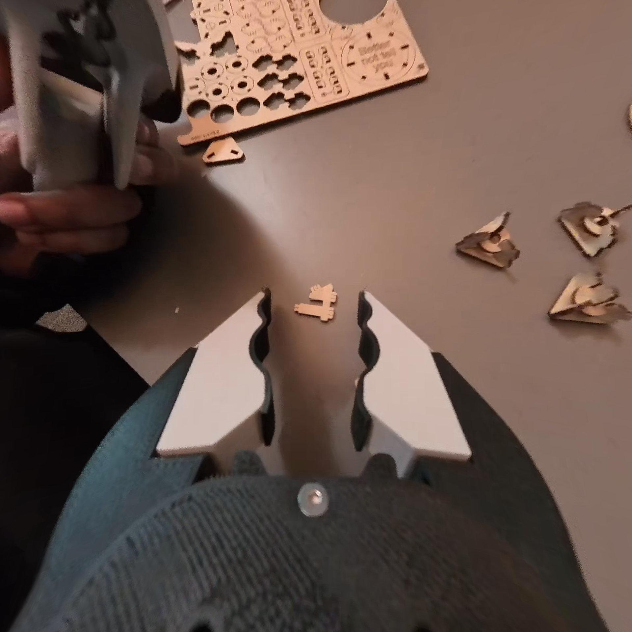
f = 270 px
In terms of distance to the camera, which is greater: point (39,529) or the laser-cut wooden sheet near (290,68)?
laser-cut wooden sheet near (290,68)
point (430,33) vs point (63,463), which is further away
point (430,33)
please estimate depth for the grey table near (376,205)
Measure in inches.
6.9
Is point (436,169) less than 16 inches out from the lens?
Yes
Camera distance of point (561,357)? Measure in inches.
5.8
